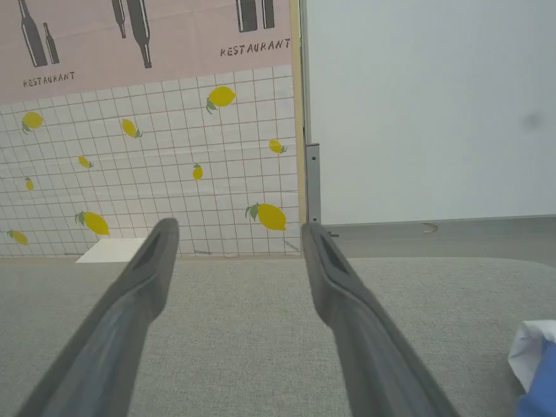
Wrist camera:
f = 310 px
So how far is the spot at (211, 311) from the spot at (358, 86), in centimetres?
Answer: 84.5 centimetres.
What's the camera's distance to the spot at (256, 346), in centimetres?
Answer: 28.7 centimetres.
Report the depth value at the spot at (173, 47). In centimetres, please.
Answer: 75.6 centimetres.
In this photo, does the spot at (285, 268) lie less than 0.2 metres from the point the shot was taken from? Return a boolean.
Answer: False
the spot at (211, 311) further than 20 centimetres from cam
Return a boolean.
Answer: True
